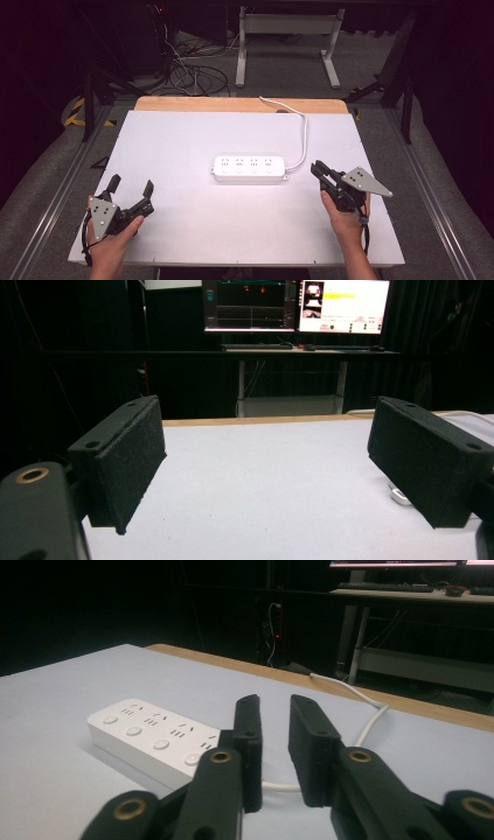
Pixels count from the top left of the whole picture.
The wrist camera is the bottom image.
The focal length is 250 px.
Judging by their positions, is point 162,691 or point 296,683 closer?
point 162,691

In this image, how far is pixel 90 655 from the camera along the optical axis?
58.7 cm

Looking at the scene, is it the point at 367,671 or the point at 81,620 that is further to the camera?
the point at 367,671

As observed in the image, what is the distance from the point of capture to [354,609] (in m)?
1.749

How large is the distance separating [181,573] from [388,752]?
154.9 cm

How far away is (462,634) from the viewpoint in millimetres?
1594

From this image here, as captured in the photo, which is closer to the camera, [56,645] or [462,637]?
[56,645]

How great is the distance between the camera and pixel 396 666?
5.492ft

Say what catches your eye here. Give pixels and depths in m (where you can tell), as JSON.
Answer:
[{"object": "cable", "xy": [373, 721]}, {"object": "strip", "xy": [152, 737], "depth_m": 0.267}]

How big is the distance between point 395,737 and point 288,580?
2.079 meters

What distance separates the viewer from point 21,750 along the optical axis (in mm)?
292

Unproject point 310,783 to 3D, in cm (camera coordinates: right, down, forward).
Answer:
(2.0, 2.5, 7.8)

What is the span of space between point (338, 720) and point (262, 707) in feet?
0.364

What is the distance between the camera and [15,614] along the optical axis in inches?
36.68

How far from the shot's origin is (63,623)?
42.63 inches

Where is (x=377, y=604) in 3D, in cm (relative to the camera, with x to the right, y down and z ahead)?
(53.7, -39.0, 102.3)

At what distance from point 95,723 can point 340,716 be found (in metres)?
0.317

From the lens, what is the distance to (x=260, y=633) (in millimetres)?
2039
